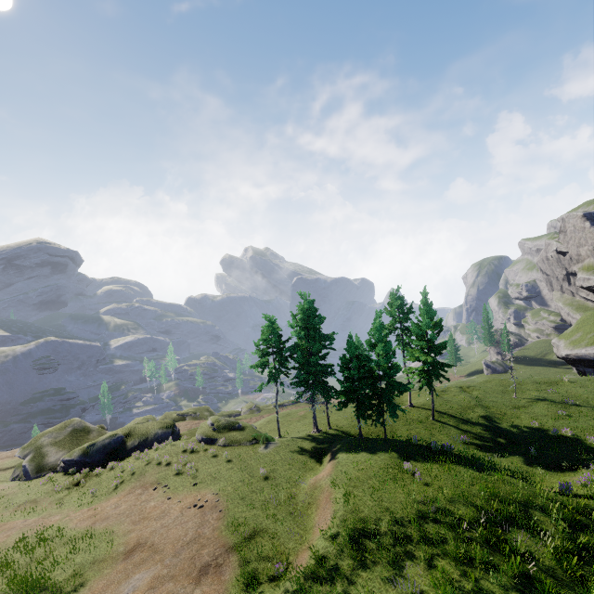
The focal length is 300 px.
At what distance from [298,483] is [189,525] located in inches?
276

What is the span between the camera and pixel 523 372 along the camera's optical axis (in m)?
65.1

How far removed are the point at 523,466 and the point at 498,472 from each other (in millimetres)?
7357

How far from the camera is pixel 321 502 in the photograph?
18125 millimetres

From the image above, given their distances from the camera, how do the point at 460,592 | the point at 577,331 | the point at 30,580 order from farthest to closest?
the point at 577,331
the point at 30,580
the point at 460,592

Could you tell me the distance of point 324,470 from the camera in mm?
20953

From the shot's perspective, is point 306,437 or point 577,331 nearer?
point 306,437

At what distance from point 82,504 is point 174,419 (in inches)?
1363

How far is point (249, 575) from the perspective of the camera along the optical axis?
47.1ft

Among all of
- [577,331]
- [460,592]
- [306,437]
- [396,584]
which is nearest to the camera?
[460,592]

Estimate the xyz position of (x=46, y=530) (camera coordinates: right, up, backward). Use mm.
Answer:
(-17725, -16542, -21047)

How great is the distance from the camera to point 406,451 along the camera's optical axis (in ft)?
68.4

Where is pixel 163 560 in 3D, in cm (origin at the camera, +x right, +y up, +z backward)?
(-708, -1399, -1579)

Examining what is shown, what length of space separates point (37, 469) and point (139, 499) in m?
20.0

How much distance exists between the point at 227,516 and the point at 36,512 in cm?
1889

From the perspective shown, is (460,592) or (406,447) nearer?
(460,592)

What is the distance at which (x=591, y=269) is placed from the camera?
6141 centimetres

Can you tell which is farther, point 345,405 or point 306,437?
point 306,437

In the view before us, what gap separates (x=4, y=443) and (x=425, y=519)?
4364 inches

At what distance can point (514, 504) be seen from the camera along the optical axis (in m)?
14.3

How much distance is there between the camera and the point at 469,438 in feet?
86.0

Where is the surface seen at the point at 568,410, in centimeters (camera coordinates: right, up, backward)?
(2725, -1141, -2981)

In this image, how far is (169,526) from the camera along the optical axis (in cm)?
1842
